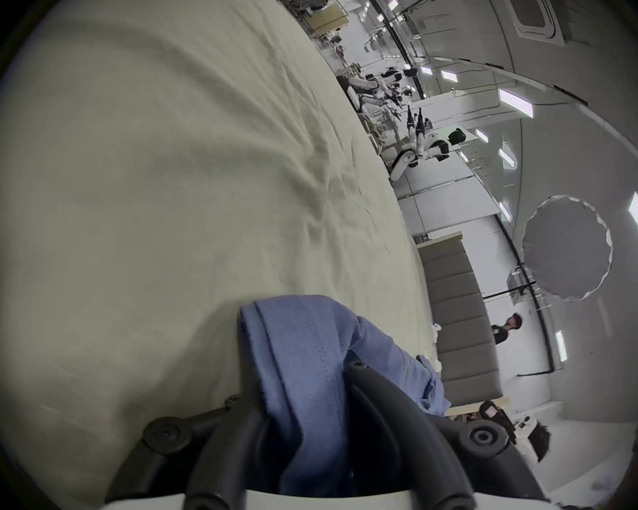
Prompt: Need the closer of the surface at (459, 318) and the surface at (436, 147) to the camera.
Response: That would be the surface at (459, 318).

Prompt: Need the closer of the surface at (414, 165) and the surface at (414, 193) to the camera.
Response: That would be the surface at (414, 165).

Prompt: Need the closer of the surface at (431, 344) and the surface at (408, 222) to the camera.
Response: That would be the surface at (431, 344).

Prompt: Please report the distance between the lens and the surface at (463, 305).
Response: Roughly 101 cm.

